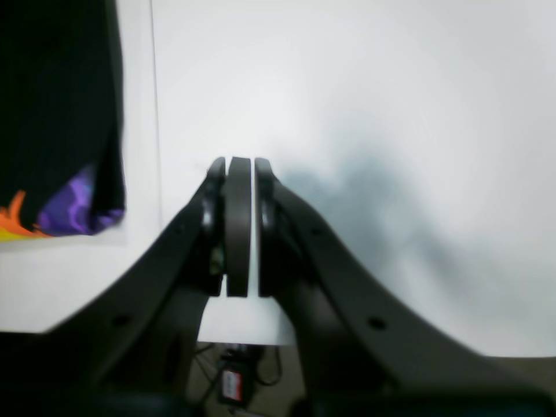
Say the depth of pixel [530, 80].
[A] 342 mm
[B] 190 mm
[B] 190 mm
Quick one: depth of pixel [346, 218]?
[A] 115 mm
[B] 207 mm
[C] 371 mm
[D] 64 mm
[B] 207 mm
Would you say pixel [129, 124] or pixel [459, 130] is farther from the camera?
[A] pixel [129, 124]
[B] pixel [459, 130]
[A] pixel [129, 124]
What's the camera's distance to pixel [336, 197]?
[A] 384 mm
[B] 711 mm
[C] 207 mm
[C] 207 mm
